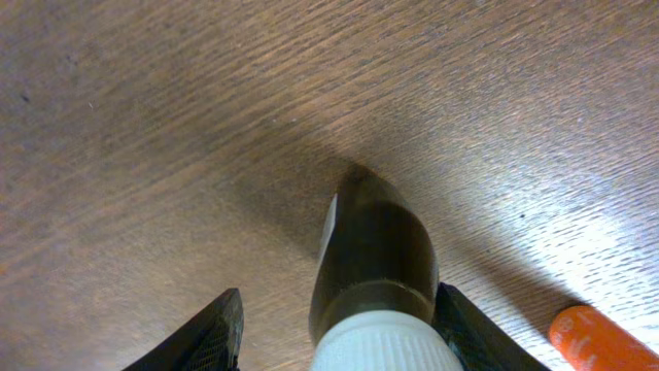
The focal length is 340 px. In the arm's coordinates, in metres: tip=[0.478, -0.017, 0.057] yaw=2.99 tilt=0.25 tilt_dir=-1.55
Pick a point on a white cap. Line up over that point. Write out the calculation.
White cap: pixel (381, 340)
Going straight down, the gripper lands at: (333, 233)
Gap right in the image ≈ 0.013 m
Gap up in the image ≈ 0.010 m, ignoring height (the point only appears below the landing spot because of the viewpoint)
Image right, in the arm's axes = (cos(yaw), sin(yaw)) = (cos(2.99), sin(2.99)) = (-0.989, 0.151)
Image up, in the arm's axes = (-sin(yaw), cos(yaw)) = (-0.151, -0.989)
Move = gap right * image right + gap up * image up = 0.013 * (-0.989, 0.151) + 0.010 * (-0.151, -0.989) = (-0.014, -0.008) m
Goal = tip + move = (0.478, -0.017) + (-0.014, -0.008) = (0.464, -0.025) m
Length of the move = sqrt((-0.014)^2 + (-0.008)^2) = 0.016 m
Lined up before the move (within 0.02 m)? 0.016 < 0.02, so yes
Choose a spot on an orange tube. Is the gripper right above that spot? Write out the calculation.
Orange tube: pixel (595, 345)
Going straight down, the gripper lands at: (333, 233)
Gap right in the image ≈ 0.111 m
Gap up in the image ≈ -0.040 m
Image right, in the arm's axes = (cos(yaw), sin(yaw)) = (cos(2.99), sin(2.99)) = (-0.989, 0.151)
Image up, in the arm's axes = (-sin(yaw), cos(yaw)) = (-0.151, -0.989)
Move = gap right * image right + gap up * image up = 0.111 * (-0.989, 0.151) + (-0.040) * (-0.151, -0.989) = (-0.104, 0.056) m
Goal = tip + move = (0.478, -0.017) + (-0.104, 0.056) = (0.374, 0.039) m
Length of the move = sqrt((-0.104)^2 + 0.056^2) = 0.118 m
Lined up (within 0.02 m)? 0.118 >= 0.02, so no
